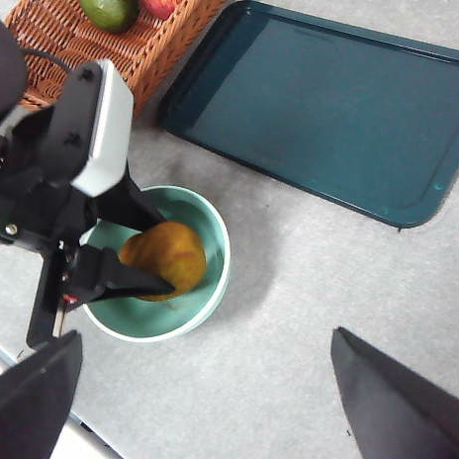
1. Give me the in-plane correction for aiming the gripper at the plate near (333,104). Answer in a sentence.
It needs 11.1cm to the right and 3.8cm up.
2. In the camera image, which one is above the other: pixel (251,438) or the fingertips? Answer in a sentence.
In the camera image, the fingertips are above pixel (251,438).
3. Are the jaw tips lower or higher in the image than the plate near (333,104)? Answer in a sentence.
The jaw tips are lower in the image.
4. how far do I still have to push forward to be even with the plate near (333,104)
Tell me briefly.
30.3cm along the approach axis.
